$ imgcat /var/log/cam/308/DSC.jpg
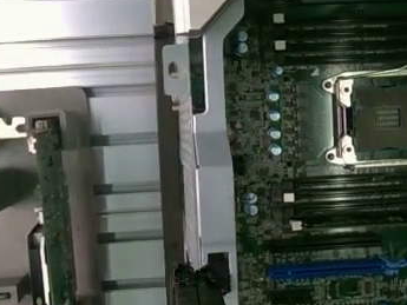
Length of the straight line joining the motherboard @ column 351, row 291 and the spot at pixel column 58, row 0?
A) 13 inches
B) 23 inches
A

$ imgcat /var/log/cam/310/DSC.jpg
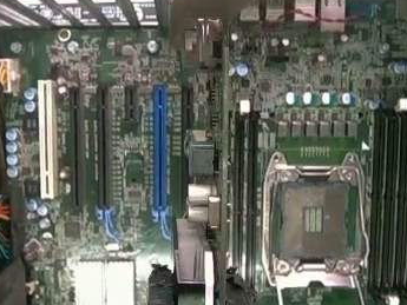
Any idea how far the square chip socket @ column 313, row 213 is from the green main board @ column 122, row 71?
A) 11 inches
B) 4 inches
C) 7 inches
C

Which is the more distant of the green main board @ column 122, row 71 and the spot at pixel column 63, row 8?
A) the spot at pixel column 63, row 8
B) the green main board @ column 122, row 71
B

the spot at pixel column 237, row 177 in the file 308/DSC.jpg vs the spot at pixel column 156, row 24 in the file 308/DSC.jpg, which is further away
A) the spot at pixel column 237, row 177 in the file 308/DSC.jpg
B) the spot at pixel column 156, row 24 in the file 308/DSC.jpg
A

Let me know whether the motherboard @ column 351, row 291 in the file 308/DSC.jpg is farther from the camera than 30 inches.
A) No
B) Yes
A

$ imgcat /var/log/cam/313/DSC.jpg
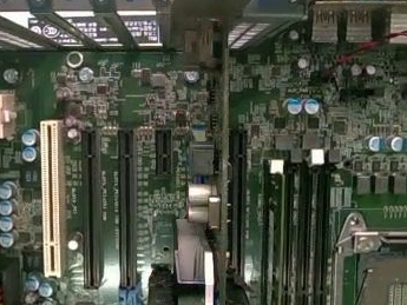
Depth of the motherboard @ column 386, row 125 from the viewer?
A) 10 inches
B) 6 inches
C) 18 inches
A

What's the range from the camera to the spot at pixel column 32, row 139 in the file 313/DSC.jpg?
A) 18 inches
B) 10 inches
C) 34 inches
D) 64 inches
B

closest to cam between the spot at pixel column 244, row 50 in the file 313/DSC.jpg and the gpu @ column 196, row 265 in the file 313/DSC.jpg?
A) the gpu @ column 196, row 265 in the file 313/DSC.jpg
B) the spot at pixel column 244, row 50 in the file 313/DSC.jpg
A

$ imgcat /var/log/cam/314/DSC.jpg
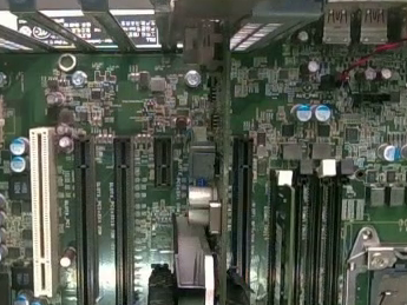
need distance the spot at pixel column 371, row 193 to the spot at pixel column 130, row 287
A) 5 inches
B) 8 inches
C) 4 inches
A

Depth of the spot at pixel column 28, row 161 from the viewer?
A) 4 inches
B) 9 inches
B

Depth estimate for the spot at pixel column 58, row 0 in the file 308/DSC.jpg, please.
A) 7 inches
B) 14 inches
B

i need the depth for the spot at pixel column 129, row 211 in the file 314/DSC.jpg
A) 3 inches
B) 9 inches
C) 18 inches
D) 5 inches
B

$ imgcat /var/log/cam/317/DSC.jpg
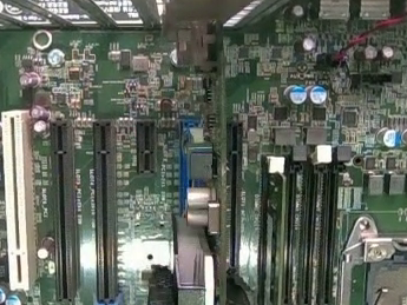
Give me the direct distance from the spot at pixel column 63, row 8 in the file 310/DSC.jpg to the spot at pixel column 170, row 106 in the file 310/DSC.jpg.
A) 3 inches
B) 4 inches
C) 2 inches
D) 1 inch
B

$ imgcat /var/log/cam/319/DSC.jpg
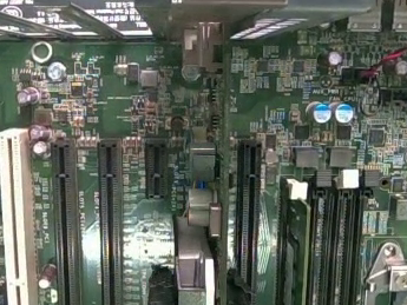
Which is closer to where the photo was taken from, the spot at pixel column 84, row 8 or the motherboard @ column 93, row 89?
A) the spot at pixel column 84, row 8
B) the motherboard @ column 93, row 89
A

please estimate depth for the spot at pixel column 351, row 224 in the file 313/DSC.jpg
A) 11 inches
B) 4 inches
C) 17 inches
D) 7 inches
A

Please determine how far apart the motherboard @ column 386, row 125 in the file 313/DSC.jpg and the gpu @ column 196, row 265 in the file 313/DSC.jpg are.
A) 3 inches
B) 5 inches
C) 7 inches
C

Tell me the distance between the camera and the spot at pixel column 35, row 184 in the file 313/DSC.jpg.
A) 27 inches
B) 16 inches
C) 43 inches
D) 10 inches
D

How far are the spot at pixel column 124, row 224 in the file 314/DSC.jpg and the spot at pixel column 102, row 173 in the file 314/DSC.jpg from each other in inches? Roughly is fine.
1 inch

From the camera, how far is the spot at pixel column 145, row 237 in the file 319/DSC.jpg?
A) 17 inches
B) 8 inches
B

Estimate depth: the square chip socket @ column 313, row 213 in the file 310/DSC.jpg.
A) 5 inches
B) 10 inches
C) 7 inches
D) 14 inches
D

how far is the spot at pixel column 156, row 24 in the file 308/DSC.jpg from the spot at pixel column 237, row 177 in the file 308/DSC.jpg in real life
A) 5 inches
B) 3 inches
A

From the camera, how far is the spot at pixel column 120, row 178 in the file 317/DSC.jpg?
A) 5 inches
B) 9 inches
B

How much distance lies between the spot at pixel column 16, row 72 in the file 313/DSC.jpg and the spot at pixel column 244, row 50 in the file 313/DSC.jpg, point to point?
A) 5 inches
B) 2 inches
A

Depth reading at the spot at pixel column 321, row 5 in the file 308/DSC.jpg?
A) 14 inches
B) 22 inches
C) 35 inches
A

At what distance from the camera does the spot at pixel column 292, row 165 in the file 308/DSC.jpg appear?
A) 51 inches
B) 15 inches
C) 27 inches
B

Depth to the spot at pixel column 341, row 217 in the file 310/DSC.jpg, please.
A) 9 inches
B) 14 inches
B

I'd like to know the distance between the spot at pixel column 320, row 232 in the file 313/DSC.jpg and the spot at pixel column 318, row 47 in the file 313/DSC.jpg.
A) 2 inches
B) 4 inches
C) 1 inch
B

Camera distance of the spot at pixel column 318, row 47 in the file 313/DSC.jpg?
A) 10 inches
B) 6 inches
A

